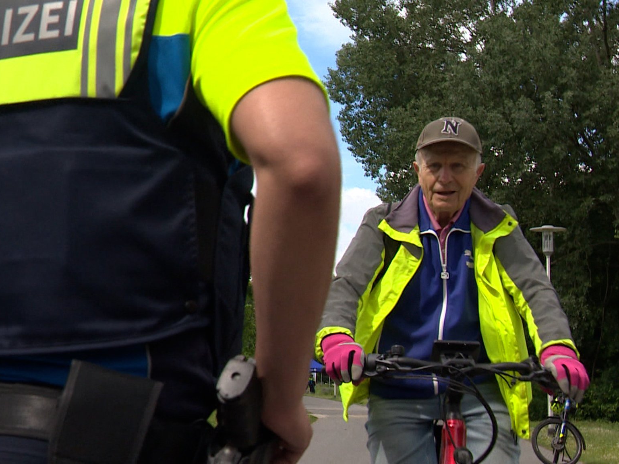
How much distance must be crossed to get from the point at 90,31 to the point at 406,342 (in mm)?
2504

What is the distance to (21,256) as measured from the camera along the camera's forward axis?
5.22ft

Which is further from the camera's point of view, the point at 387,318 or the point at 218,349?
the point at 387,318

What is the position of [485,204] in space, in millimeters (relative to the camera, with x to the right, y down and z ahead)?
(694, -110, 4045)

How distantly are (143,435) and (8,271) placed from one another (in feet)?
1.09

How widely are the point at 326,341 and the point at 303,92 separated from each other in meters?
2.12

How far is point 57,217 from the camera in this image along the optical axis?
1582 millimetres

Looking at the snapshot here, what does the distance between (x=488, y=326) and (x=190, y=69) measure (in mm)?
2428

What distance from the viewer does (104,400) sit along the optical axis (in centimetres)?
153

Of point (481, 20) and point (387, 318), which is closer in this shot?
point (387, 318)

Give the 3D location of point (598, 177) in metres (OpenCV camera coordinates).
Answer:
(8.19, -1.54, 29.06)

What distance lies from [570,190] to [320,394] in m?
33.7

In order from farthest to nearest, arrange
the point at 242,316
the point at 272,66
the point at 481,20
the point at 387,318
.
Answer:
the point at 481,20
the point at 387,318
the point at 242,316
the point at 272,66

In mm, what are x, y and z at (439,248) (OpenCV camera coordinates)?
(501, 65, 3947)

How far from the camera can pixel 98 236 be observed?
158 cm

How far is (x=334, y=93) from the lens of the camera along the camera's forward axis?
1315 inches

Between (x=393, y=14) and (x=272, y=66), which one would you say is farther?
(x=393, y=14)

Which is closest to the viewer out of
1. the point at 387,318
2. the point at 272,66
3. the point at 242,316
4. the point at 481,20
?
the point at 272,66

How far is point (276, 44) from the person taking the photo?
156cm

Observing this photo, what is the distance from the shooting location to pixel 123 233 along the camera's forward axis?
1585 millimetres

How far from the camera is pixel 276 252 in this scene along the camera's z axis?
59.7 inches

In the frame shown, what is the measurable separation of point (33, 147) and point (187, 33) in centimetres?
30

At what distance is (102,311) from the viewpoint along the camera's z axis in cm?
157
